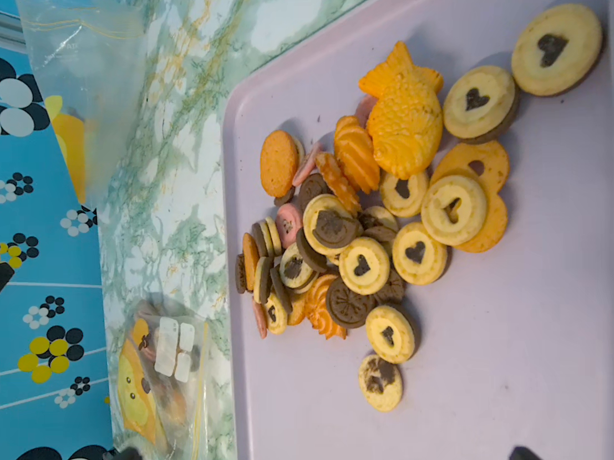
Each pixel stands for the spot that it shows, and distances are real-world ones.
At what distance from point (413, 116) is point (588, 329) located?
0.110 meters

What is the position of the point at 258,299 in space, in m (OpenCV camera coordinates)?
(-0.032, 0.045, 0.251)

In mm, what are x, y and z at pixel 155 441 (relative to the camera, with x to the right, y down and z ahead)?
(-183, 241, 437)

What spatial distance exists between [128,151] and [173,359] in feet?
0.935

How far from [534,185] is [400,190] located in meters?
0.063

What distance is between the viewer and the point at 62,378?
672 millimetres

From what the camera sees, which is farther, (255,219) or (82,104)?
(82,104)

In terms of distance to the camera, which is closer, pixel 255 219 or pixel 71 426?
pixel 255 219

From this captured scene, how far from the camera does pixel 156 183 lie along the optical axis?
0.454 m

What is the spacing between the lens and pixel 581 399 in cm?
14.3

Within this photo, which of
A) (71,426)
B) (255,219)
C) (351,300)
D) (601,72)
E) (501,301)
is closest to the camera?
(601,72)

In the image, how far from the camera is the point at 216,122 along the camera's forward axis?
348 mm

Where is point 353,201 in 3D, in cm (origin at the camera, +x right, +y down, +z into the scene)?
(2.5, -1.4, 20.1)

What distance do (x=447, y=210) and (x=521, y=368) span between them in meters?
0.074

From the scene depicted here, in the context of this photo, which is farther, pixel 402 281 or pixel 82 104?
pixel 82 104

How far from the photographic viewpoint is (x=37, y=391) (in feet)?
2.119

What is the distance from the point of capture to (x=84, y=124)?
465 mm

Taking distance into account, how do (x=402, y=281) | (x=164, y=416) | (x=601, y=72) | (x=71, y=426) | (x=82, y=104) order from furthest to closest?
1. (x=71, y=426)
2. (x=82, y=104)
3. (x=164, y=416)
4. (x=402, y=281)
5. (x=601, y=72)

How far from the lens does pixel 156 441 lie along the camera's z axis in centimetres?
43.2

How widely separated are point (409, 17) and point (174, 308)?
352mm

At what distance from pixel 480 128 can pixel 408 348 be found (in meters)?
0.104

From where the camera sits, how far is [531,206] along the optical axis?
0.521 ft

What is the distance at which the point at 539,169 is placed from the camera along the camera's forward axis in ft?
0.514
